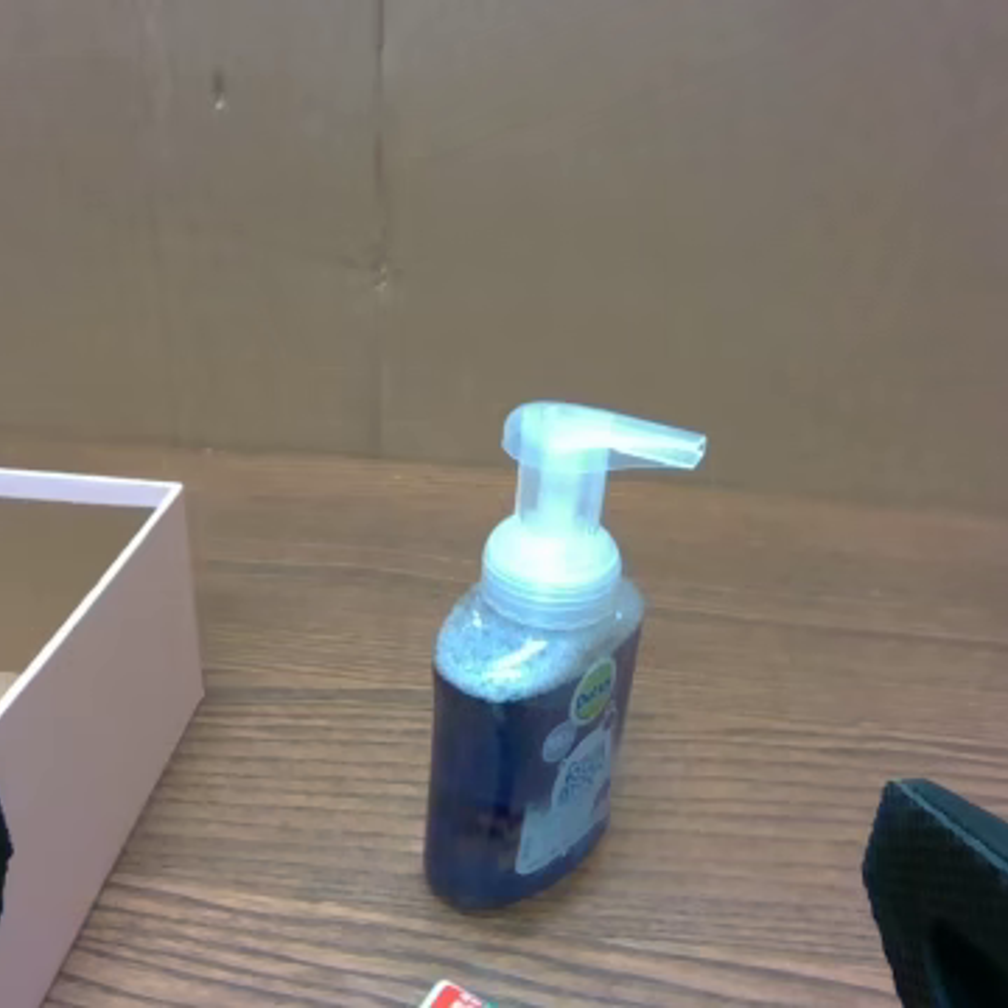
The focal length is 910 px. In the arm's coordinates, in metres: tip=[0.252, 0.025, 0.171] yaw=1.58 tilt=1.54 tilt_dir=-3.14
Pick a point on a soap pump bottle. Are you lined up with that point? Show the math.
Soap pump bottle: pixel (536, 687)
Spot straight below the gripper: below the image
Error right in the image ≈ 0.036 m
Error up in the image ≈ 0.143 m
Image right, in the arm's axes = (cos(yaw), sin(yaw)) = (cos(1.58), sin(1.58)) = (-0.009, 1.000)
Image up, in the arm's axes = (-sin(yaw), cos(yaw)) = (-1.000, -0.009)
Move = error right × image right + error up × image up = 0.036 × (-0.009, 1.000) + 0.143 × (-1.000, -0.009) = (-0.143, 0.035) m
Target = tip + move = (0.252, 0.025) + (-0.143, 0.035) = (0.109, 0.060) m
Length of the move = √((-0.143)² + 0.035²) = 0.147 m
Lined up (within 0.02 m)? 0.147 ≥ 0.02, so no
